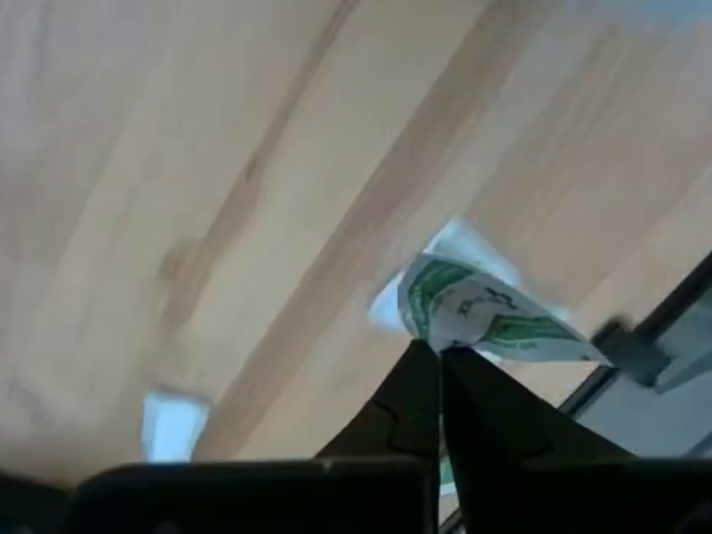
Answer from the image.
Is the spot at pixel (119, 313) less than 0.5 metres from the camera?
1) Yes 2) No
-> 1)
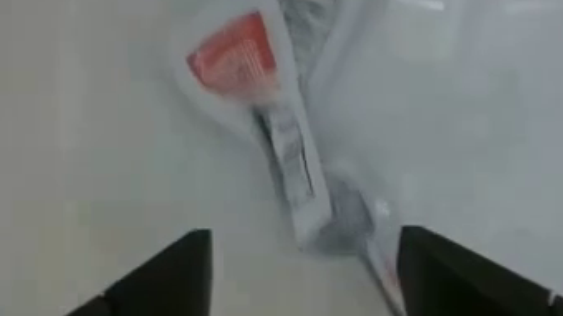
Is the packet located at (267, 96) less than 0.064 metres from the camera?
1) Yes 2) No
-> 2)
